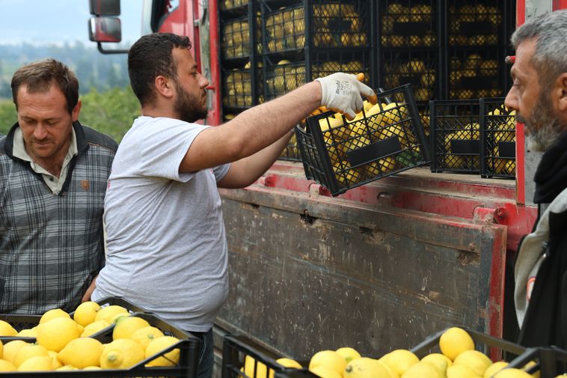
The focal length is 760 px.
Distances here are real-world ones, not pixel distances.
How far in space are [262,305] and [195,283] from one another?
1913 mm

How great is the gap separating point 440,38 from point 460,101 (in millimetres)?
1407

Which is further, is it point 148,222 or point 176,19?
point 176,19

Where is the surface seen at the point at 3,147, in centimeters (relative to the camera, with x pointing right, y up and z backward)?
(-131, 20, -355)

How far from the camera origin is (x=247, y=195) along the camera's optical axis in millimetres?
5234

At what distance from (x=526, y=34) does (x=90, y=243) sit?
7.43 feet

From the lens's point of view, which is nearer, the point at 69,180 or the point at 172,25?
the point at 69,180

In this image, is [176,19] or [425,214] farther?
[176,19]

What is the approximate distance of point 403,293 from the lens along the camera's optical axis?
147 inches

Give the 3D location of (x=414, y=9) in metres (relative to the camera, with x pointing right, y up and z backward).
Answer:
(0.90, 1.23, -5.21)

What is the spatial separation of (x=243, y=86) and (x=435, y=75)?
158 cm

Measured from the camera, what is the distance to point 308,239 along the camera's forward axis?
451 centimetres

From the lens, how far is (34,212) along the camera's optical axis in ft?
11.5

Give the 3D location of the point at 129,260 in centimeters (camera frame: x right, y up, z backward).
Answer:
(-66, -30, -326)

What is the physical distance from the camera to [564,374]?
1.80 meters

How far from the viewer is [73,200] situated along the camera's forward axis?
3584mm

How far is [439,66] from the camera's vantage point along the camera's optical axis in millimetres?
5078

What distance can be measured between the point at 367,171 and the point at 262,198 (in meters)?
1.62

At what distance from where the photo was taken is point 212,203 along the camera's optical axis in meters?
3.34

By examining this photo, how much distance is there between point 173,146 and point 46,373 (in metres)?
1.20

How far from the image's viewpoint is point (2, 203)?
348 centimetres

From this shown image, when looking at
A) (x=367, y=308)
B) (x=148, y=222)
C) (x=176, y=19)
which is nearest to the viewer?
(x=148, y=222)

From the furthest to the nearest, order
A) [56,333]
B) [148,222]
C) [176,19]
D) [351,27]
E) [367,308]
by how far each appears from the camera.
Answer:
[176,19] > [351,27] > [367,308] > [148,222] > [56,333]
